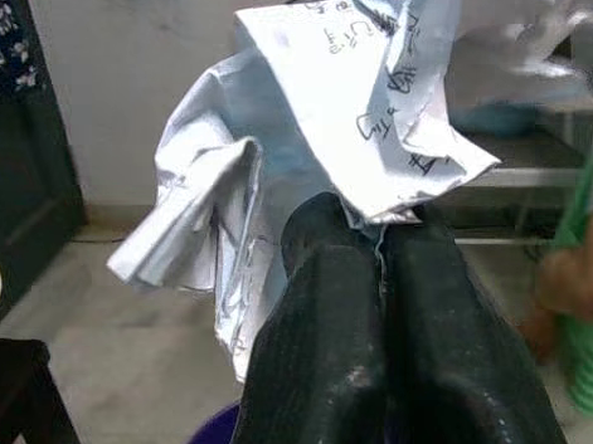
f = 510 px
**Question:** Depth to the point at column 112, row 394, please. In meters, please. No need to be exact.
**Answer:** 1.06 m

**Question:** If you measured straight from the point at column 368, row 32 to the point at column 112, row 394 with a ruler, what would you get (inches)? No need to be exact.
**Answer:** 43 in

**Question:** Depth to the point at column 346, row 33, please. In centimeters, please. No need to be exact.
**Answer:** 10 cm

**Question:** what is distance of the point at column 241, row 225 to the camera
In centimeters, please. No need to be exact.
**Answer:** 12 cm

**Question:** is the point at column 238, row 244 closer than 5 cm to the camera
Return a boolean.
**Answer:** false

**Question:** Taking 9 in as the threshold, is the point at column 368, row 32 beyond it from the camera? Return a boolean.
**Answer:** false

